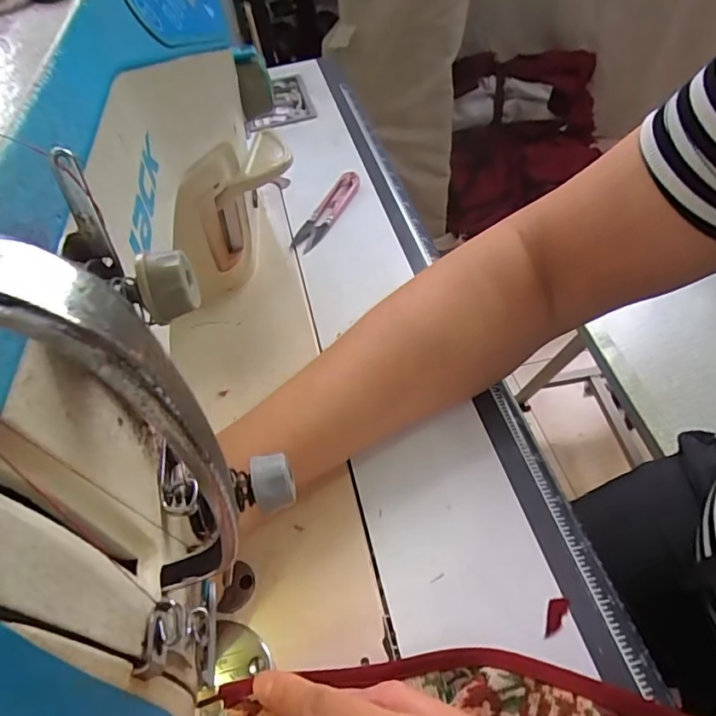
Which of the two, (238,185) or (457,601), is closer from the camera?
(457,601)

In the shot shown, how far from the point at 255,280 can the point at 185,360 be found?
0.088 metres

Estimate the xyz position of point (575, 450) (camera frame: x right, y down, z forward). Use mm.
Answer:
(450, 191, 1061)

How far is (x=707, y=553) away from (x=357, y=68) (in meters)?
0.904

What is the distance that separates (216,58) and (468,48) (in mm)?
1130

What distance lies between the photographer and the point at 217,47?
27.0 cm

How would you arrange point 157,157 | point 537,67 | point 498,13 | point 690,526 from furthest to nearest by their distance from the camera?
point 537,67 → point 498,13 → point 690,526 → point 157,157

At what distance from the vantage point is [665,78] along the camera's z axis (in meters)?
1.534

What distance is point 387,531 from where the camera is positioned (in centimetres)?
27.1

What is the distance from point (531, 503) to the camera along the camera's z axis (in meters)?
0.271

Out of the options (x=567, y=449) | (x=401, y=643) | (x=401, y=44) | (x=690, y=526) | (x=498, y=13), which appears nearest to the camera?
(x=401, y=643)

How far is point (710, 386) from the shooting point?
0.614 meters

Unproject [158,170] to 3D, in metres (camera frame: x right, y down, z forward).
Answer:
(-0.076, -0.071, 0.195)

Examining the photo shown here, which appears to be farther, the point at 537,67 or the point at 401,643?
the point at 537,67

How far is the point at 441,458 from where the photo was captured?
29.2 centimetres

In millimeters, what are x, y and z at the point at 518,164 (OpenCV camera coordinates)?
(444, -536, 1419)

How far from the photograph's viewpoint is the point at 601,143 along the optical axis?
4.830ft

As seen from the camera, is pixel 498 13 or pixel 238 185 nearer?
pixel 238 185

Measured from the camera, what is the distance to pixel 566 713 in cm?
19.8

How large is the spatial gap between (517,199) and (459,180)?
0.222 meters

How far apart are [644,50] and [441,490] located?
5.481ft

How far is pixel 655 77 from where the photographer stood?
59.68 inches

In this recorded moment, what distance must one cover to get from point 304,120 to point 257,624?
48.6 cm
